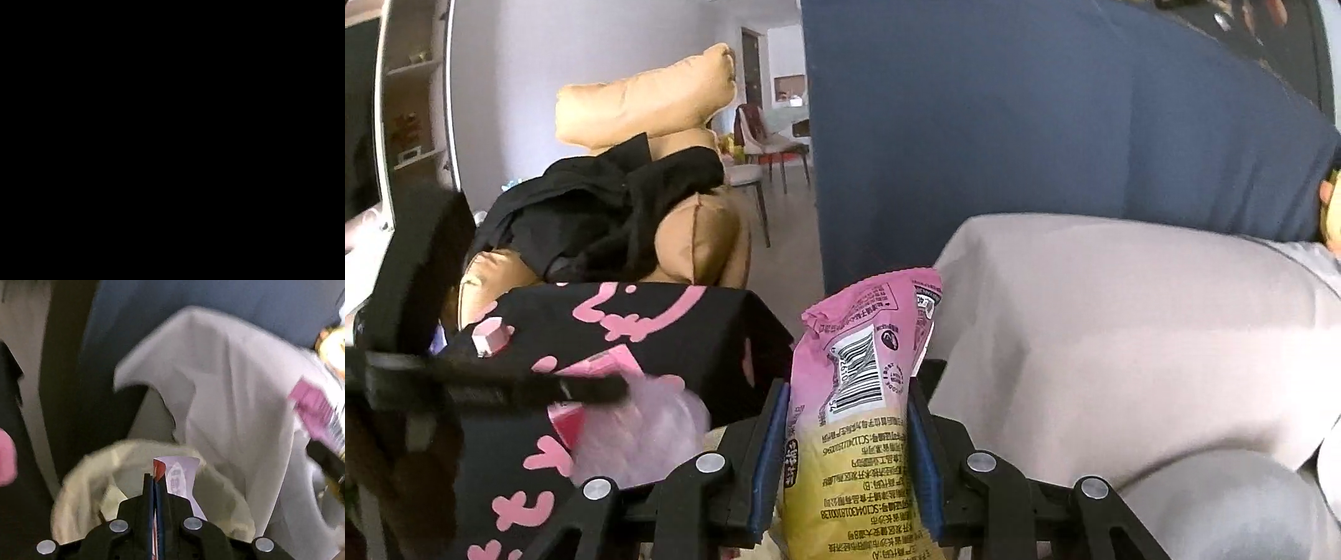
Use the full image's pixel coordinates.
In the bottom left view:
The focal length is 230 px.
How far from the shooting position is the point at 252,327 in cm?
40.0

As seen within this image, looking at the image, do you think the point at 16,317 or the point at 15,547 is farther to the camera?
the point at 16,317

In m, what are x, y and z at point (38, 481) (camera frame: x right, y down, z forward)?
(-0.141, 0.065, 0.206)

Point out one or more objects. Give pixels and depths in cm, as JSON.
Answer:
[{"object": "cream bag", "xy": [79, 482], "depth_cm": 20.6}, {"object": "white-covered seat", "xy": [228, 397], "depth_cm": 32.0}, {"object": "thin pale pink plastic wrapper", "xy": [179, 482], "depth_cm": 13.8}]

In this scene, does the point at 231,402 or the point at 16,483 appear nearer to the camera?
the point at 16,483

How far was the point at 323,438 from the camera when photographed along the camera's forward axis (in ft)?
0.51

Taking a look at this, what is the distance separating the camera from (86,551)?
6.0 centimetres

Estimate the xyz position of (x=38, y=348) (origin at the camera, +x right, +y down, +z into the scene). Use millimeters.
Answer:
(-802, -443, 1171)

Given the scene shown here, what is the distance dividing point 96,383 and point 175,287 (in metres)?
0.24

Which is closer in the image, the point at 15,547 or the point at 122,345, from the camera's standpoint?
the point at 15,547

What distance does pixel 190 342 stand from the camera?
383 mm

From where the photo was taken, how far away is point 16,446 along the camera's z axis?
0.709ft

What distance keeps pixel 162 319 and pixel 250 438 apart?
25.6cm

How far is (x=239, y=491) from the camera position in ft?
1.04

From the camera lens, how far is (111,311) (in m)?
0.33

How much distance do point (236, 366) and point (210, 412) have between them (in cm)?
7.7

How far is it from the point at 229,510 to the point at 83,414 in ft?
1.17

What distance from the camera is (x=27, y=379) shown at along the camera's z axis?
0.98 metres
